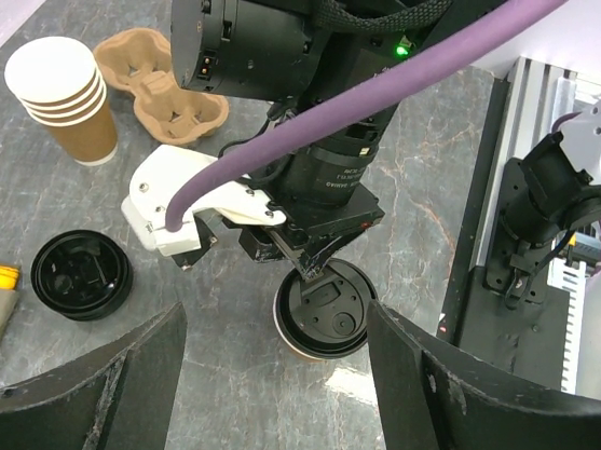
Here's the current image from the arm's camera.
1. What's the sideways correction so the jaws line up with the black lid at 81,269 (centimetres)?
20.5 centimetres to the left
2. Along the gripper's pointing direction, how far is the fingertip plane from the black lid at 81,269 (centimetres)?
19.2 centimetres
